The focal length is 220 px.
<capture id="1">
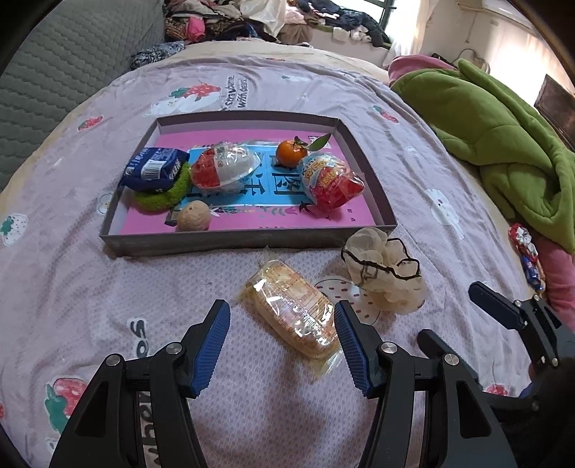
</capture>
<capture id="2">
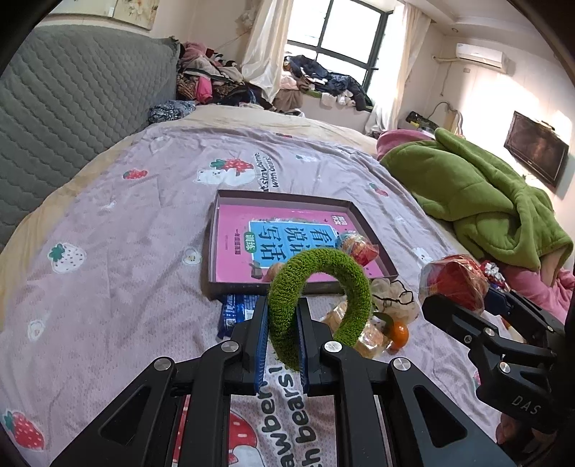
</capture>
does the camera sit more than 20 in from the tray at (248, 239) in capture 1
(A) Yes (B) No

B

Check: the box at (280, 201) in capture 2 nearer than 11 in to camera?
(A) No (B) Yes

A

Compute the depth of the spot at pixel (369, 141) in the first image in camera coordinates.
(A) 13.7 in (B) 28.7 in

A

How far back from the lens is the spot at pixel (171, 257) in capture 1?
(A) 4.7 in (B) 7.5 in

B

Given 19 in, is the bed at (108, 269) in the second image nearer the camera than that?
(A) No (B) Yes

B

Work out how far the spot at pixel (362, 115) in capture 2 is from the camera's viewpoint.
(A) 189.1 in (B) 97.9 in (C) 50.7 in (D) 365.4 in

B

